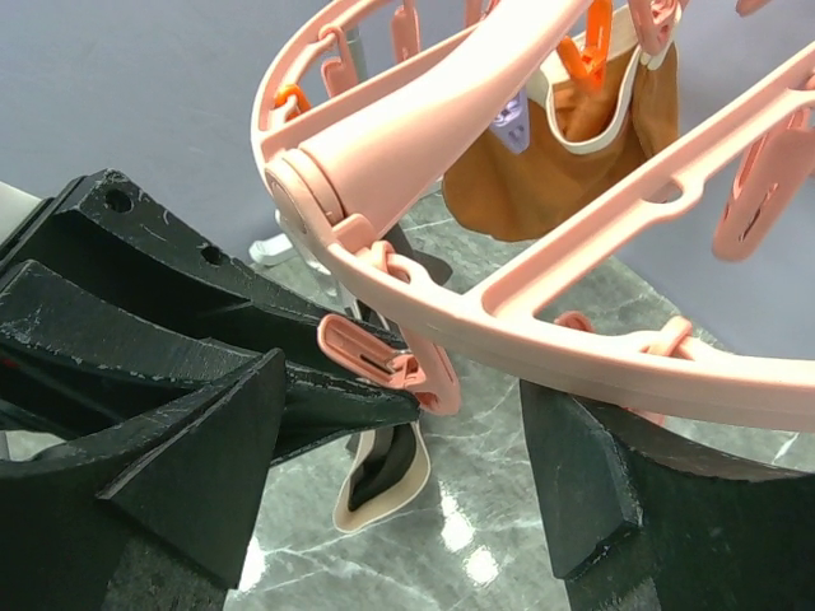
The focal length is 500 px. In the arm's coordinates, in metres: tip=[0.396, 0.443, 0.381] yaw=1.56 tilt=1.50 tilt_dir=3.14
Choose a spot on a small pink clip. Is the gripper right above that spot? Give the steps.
Small pink clip: at (779, 162)
Where the gripper would land: (399, 365)
Error right in the image: about 0.126 m
Error up in the image: about 0.061 m
Image right, in the arm's axes = (cos(yaw), sin(yaw)) = (cos(1.56), sin(1.56)) = (0.011, 1.000)
Image up, in the arm's axes = (-sin(yaw), cos(yaw)) = (-1.000, 0.011)
Move = error right * image right + error up * image up = 0.126 * (0.011, 1.000) + 0.061 * (-1.000, 0.011) = (-0.060, 0.127) m
Goal = tip + move = (0.396, 0.443) + (-0.060, 0.127) = (0.336, 0.570) m
Length of the move = sqrt((-0.060)^2 + 0.127^2) = 0.140 m
Lined up (within 0.02 m)? 0.140 >= 0.02, so no
